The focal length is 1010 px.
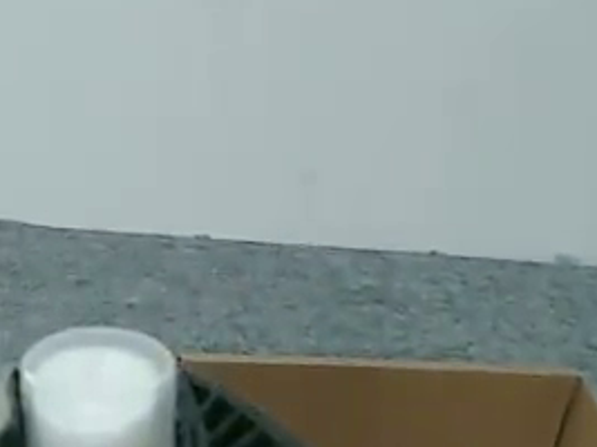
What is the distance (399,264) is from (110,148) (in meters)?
0.178

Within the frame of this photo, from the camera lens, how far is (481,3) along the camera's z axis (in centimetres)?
53.2

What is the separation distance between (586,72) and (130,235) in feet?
0.859

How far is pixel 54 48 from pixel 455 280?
252 mm

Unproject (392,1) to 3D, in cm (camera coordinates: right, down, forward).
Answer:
(4.7, -11.4, 53.1)

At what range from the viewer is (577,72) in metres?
0.553

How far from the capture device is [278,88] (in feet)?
1.836

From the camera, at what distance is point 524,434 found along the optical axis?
1.420ft

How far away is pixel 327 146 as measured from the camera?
581 mm

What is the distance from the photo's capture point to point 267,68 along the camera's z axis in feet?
1.812

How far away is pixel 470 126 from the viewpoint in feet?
1.876

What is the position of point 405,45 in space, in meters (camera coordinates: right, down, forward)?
(0.056, -0.094, 0.546)

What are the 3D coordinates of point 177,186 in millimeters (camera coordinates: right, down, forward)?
(-72, -22, 596)

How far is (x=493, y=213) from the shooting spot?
60.1 cm

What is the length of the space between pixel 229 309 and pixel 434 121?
0.156 m

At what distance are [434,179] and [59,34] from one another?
22.7cm

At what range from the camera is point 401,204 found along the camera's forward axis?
1.966ft

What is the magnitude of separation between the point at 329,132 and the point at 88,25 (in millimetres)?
148
